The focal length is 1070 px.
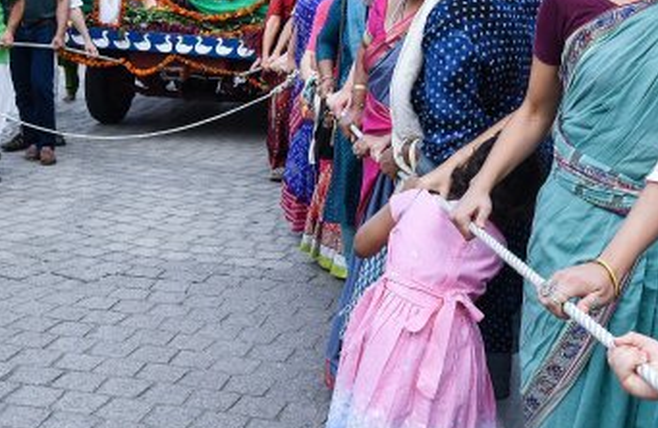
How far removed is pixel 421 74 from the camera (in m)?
3.05

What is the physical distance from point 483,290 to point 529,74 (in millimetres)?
650

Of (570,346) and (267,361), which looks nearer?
(570,346)

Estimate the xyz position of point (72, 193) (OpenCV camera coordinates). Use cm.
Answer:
(-179, -15, 757)

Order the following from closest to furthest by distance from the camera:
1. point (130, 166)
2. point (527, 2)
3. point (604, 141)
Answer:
point (604, 141), point (527, 2), point (130, 166)

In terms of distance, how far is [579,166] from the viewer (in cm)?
263

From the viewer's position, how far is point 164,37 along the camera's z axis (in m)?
9.19

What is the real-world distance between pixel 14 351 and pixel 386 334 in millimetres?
2305

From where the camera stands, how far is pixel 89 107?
10.3 meters

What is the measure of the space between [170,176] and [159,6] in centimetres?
178

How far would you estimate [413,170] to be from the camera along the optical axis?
10.3ft

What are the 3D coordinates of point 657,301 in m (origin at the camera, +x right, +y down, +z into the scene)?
(0.79, 0.21, 2.57)

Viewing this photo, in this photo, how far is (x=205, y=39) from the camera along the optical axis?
9159 millimetres

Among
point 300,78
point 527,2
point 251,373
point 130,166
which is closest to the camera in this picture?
point 527,2

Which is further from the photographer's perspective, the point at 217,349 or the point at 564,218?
the point at 217,349

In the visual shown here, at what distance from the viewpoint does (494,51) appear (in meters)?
3.00

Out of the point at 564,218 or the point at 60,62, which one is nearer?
the point at 564,218

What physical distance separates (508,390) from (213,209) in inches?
163

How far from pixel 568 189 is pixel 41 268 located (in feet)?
12.5

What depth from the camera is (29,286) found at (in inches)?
217

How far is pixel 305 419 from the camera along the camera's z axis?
4.05 metres

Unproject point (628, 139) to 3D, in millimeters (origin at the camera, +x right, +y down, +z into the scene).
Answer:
(721, -179, 2553)

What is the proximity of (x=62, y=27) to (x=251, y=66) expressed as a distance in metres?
1.60
